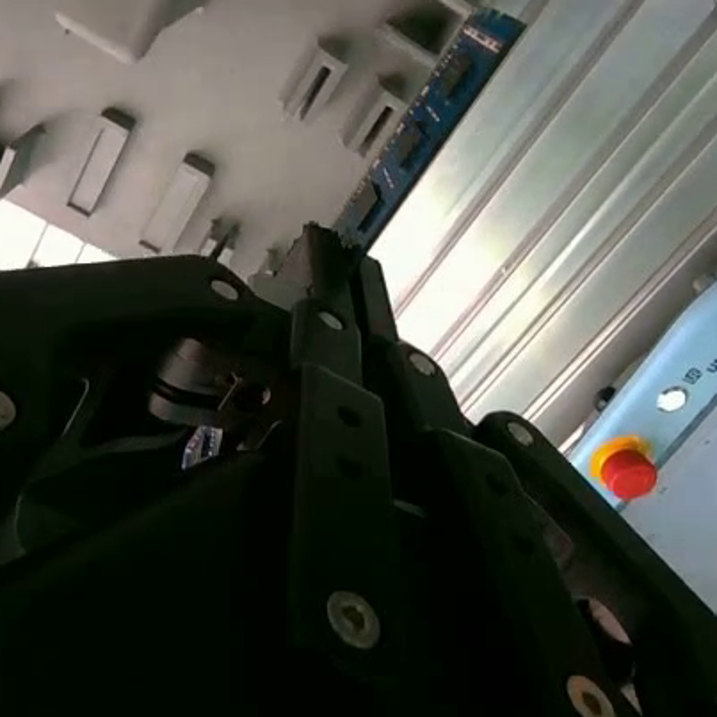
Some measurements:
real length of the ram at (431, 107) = 5.8 centimeters
